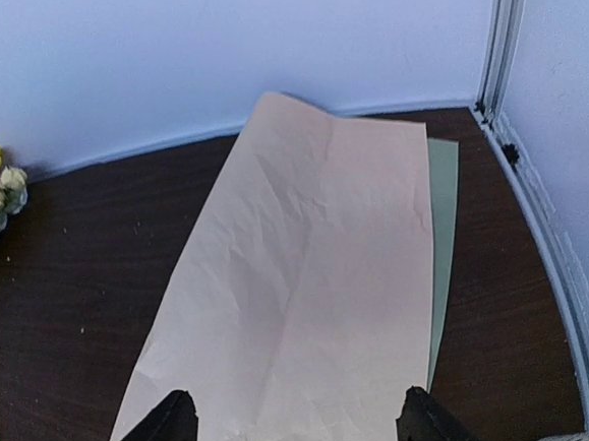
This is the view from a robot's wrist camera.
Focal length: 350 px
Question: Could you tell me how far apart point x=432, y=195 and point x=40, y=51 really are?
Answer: 57.3 centimeters

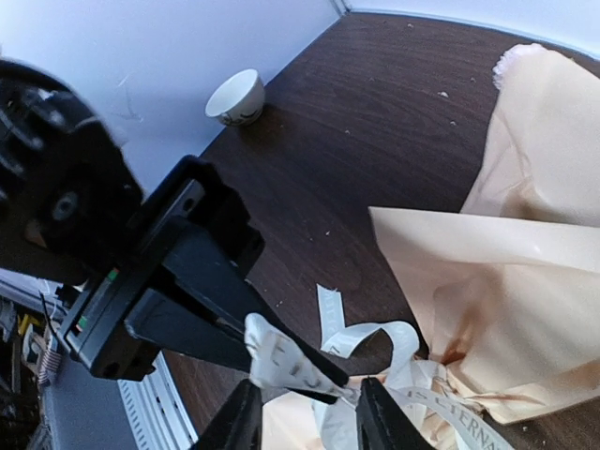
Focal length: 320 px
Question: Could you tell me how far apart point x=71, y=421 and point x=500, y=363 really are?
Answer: 76.2 centimeters

